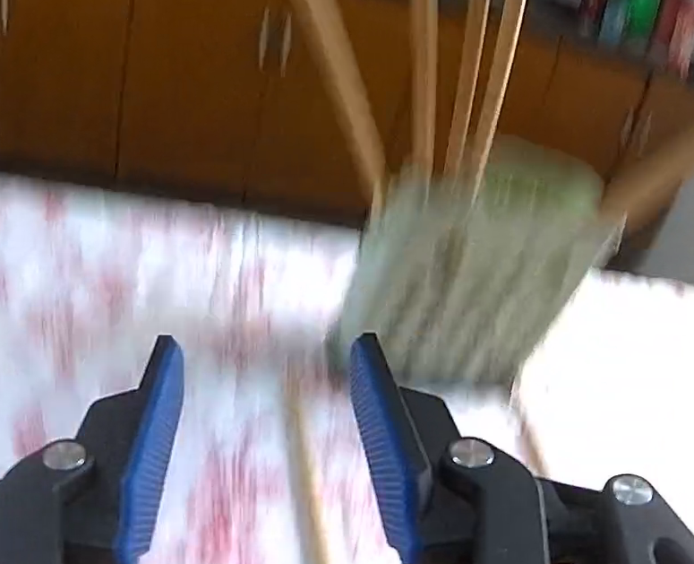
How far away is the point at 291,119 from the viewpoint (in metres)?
1.393

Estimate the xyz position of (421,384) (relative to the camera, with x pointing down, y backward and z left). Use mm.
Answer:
(60, -320, -44)

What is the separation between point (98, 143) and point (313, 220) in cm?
65.5

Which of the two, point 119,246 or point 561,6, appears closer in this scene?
point 119,246

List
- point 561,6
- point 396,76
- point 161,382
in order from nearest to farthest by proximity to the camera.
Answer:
point 161,382, point 396,76, point 561,6

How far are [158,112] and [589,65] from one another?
4.024ft

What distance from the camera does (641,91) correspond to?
4.838ft

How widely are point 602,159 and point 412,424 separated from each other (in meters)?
1.767

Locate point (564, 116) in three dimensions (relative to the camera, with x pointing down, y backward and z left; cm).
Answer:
(-47.0, -149.9, -66.2)

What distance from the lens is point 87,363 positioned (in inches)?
10.85

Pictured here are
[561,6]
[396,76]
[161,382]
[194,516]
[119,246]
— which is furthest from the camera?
[561,6]

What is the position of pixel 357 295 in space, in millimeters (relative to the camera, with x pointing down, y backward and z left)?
(7, -303, -6)

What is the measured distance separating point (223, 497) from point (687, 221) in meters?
1.995

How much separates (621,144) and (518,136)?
0.397m

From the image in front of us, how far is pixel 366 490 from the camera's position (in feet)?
0.889

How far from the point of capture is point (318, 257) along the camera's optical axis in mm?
421

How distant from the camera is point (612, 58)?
1403mm

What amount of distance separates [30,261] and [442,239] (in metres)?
0.261

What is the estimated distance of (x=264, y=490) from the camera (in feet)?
0.834

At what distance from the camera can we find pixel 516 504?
0.072m

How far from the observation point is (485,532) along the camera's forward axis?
6.7 centimetres

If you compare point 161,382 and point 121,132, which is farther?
point 121,132

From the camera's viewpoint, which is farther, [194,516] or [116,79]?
[116,79]
